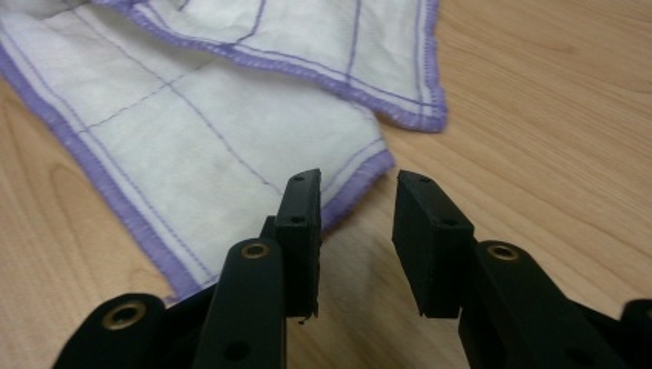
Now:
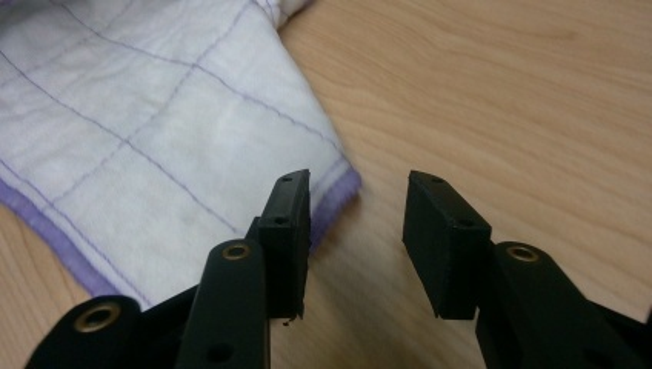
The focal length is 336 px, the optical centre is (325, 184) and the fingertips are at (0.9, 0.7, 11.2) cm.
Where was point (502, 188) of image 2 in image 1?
[497, 178]
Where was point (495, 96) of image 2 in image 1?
[498, 95]
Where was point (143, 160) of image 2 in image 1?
[184, 104]
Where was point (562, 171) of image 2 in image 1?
[551, 169]
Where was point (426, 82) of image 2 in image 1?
[436, 75]
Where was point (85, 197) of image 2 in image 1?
[122, 128]
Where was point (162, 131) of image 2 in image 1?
[206, 81]
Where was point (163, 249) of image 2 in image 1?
[194, 189]
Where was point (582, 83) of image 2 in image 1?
[576, 94]
